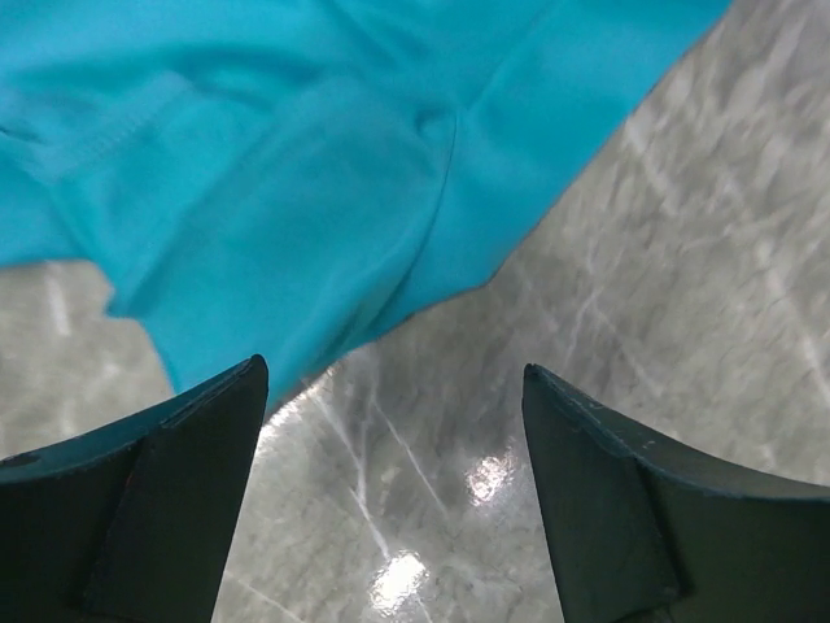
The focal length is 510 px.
To line the gripper up with the cloth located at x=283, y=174, it needs to move 5 cm left.
From where the picture was taken, the cloth is about 20 cm away.
